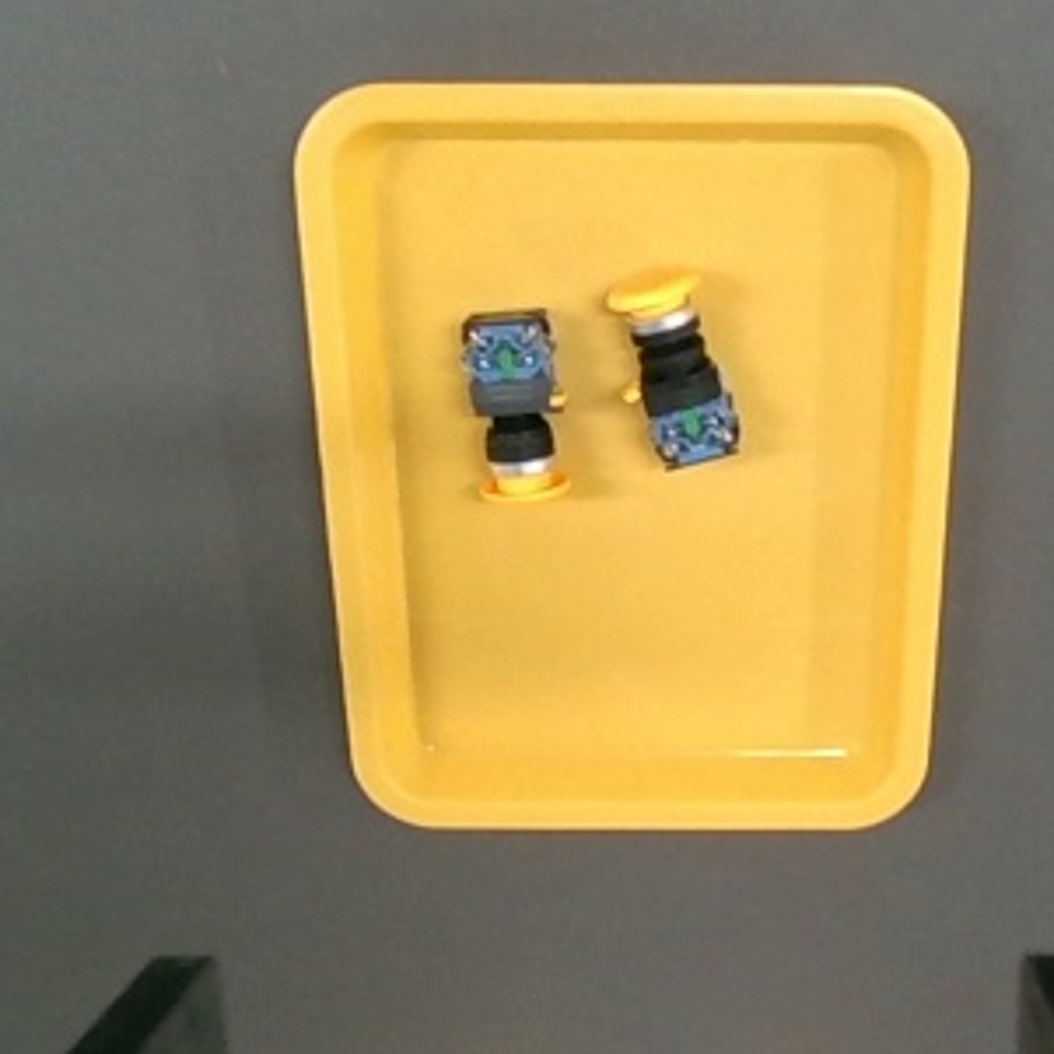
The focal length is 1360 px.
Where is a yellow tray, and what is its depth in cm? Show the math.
Location: (656, 646)
Edges: (632, 89), (632, 824)
Span in pixels = 824 − 89 = 735 px
Actual span ≈ 33.1 cm
Distance = focal length × actual span ÷ span in pixels = 1360 × 33.1 ÷ 735 = 61.2 cm
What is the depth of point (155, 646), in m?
0.638
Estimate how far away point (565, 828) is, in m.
0.671
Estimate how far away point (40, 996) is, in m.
0.709
